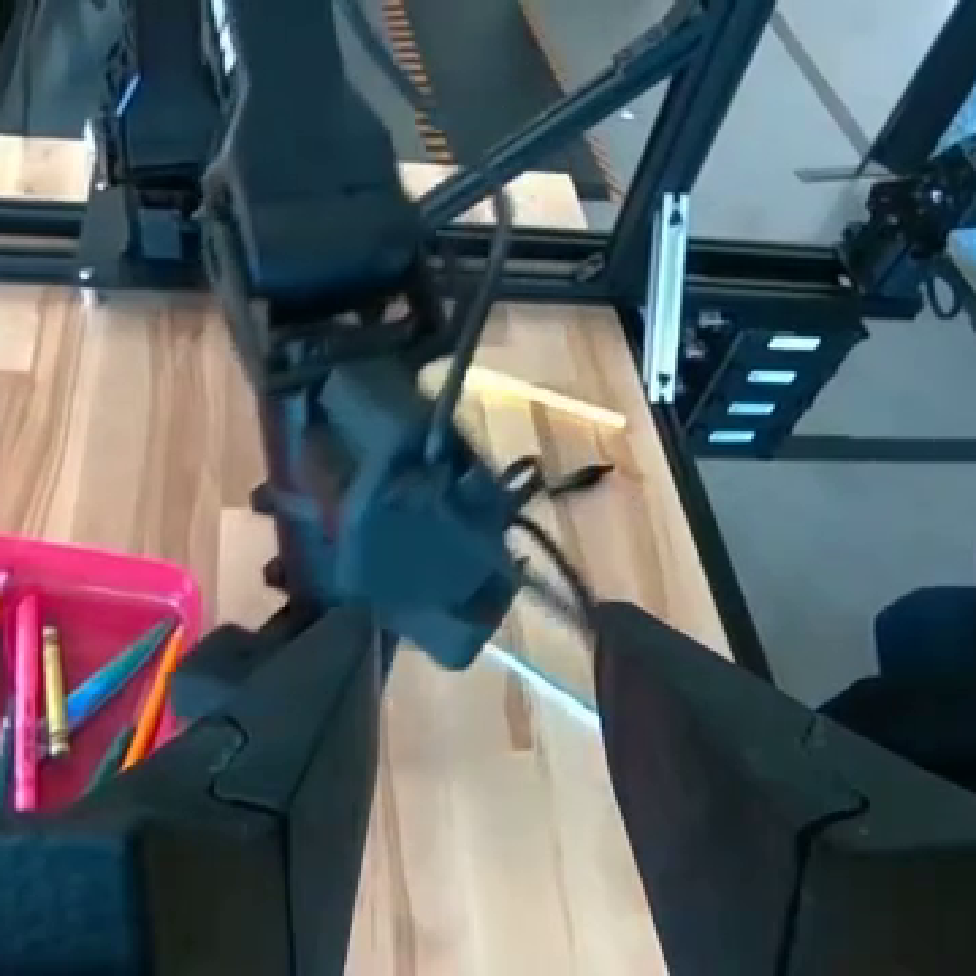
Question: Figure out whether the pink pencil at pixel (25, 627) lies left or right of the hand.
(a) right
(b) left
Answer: b

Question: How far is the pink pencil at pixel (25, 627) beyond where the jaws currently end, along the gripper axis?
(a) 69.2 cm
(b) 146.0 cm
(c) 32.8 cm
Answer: c

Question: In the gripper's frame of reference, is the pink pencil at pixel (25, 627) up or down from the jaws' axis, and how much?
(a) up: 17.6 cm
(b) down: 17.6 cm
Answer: b

